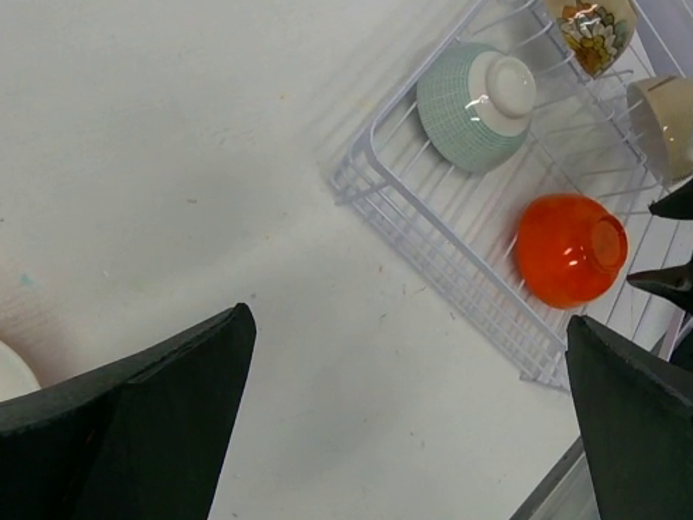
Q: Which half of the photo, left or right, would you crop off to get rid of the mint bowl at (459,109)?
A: Right.
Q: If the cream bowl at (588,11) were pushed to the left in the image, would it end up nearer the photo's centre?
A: Yes.
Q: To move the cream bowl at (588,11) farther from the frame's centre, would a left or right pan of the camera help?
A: Left.
